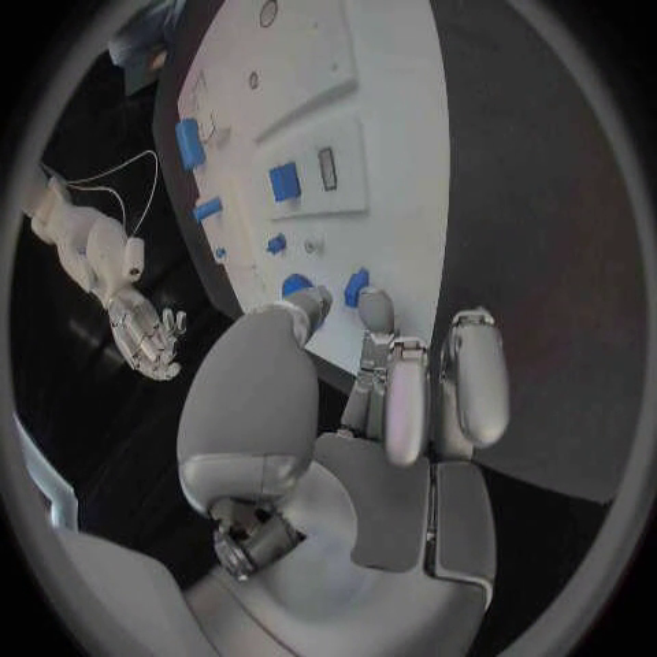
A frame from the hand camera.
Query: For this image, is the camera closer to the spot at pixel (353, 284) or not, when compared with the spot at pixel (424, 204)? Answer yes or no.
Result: No.
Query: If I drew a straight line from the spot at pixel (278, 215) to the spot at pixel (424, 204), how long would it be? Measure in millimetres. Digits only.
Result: 135
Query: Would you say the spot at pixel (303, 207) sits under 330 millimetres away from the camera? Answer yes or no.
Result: Yes.
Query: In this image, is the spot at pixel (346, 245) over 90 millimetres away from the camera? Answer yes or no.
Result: Yes.
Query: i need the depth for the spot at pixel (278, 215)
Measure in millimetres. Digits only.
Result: 168
